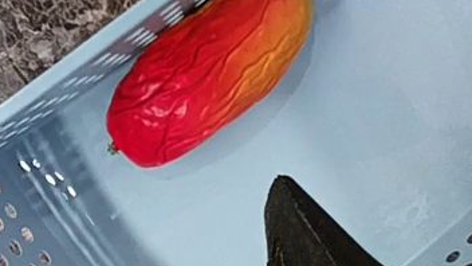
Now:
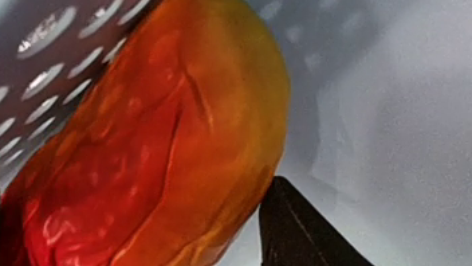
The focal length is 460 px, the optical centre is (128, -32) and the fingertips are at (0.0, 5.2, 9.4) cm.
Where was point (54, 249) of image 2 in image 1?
[199, 47]
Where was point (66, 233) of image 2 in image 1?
[210, 39]
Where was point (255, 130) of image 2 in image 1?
[299, 9]
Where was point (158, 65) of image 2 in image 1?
out of view
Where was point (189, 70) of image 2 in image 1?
out of view
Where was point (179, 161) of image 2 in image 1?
[272, 13]
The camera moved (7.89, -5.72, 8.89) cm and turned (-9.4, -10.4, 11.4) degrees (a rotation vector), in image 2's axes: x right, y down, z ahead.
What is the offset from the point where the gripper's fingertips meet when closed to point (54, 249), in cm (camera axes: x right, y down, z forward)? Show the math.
Same point in image 1: (199, 47)
Lens distortion: too large to triangulate
Depth ≈ 7.4 cm
Right of the camera ≈ -1.4 cm
Down from the camera ≈ 5.2 cm
Offset = (right, down, depth) - fingertips = (-1.4, 5.2, 7.4) - (0.0, 5.2, 9.4) = (-1.4, 0.0, -2.0) cm
Would the fingertips close on that exact spot? yes
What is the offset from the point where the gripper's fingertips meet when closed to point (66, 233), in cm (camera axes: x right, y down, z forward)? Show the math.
Same point in image 1: (210, 39)
Lens distortion: too large to triangulate
Depth ≈ 7.5 cm
Right of the camera ≈ -1.1 cm
Down from the camera ≈ 4.9 cm
Offset = (right, down, depth) - fingertips = (-1.1, 4.9, 7.5) - (0.0, 5.2, 9.4) = (-1.1, -0.3, -1.9) cm
Would the fingertips close on that exact spot? maybe
